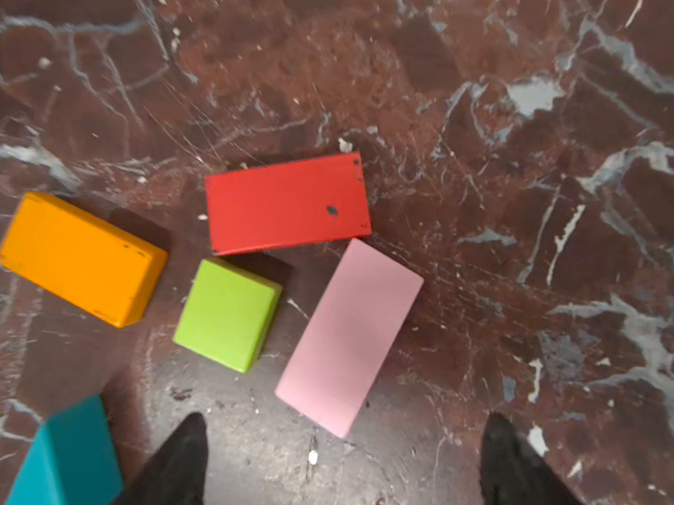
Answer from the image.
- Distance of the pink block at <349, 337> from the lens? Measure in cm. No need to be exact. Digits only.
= 15
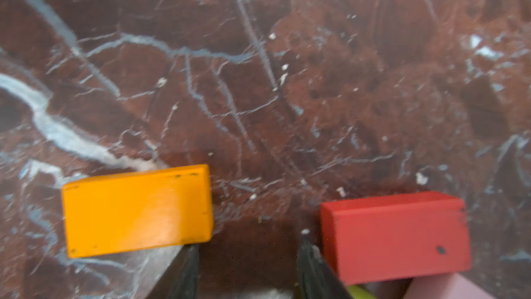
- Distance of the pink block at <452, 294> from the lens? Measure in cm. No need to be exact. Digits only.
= 9
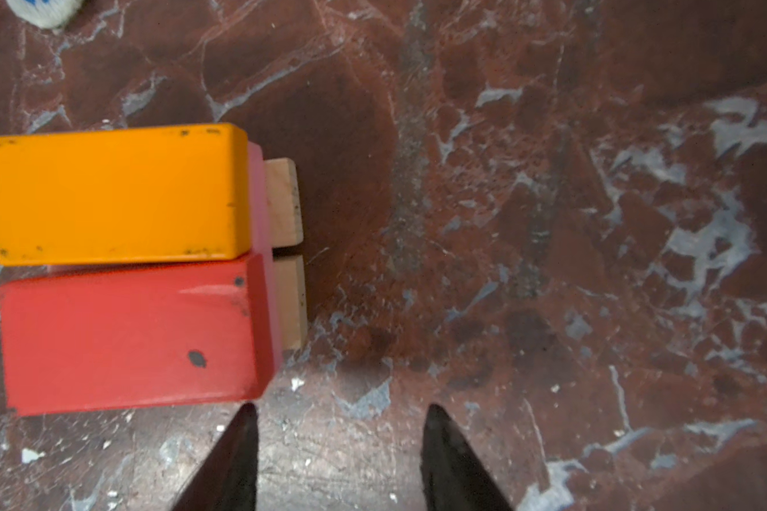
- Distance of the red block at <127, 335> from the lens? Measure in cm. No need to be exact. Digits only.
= 9
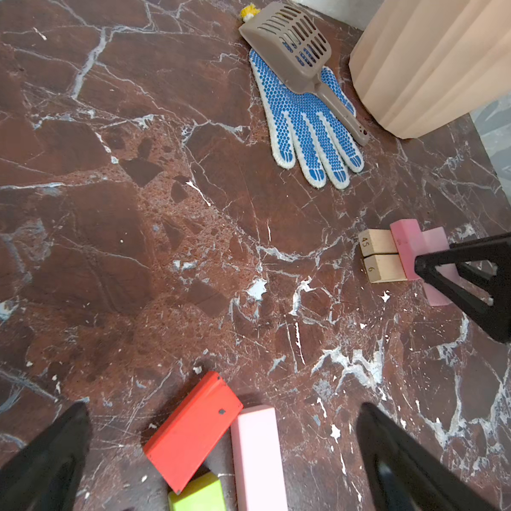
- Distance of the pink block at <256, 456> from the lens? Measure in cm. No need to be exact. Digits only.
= 19
